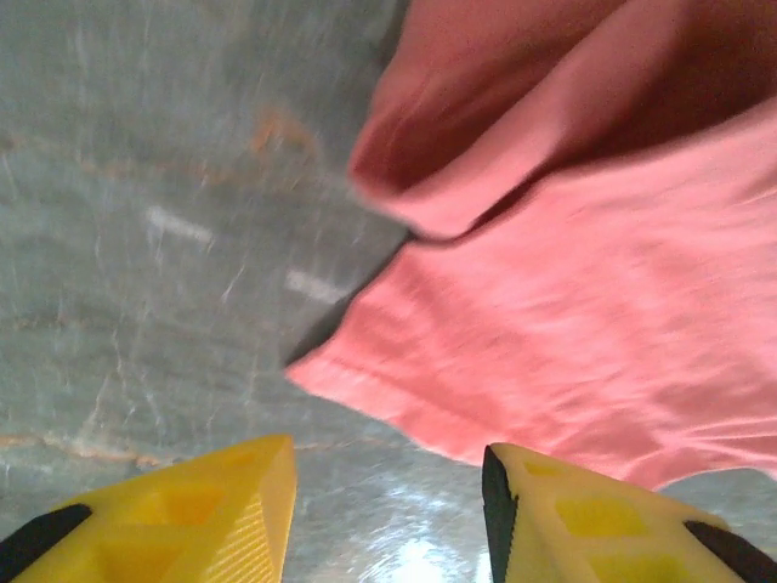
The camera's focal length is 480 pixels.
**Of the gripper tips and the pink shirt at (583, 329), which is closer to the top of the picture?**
the pink shirt at (583, 329)

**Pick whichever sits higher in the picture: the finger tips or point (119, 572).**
the finger tips

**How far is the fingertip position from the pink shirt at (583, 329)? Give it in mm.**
roughly 114 millimetres

